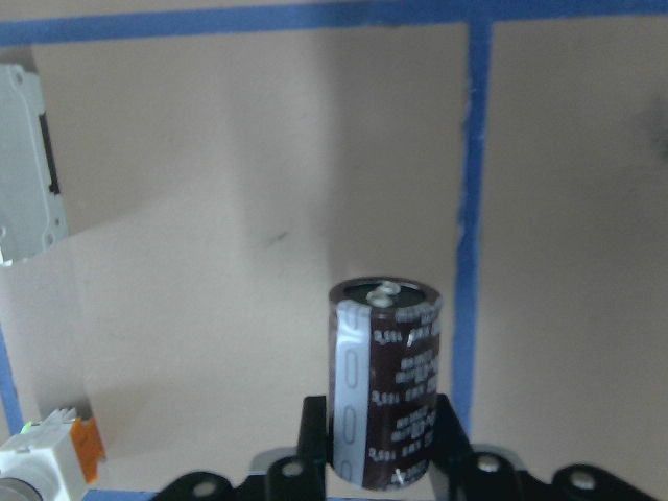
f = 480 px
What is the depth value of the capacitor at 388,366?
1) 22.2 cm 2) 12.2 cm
2
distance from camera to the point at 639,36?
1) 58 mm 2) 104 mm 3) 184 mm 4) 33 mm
3
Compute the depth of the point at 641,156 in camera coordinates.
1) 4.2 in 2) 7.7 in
2
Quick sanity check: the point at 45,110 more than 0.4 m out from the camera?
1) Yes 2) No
2
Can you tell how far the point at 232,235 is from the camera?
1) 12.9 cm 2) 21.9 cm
2
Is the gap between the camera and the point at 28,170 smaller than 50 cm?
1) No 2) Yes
2
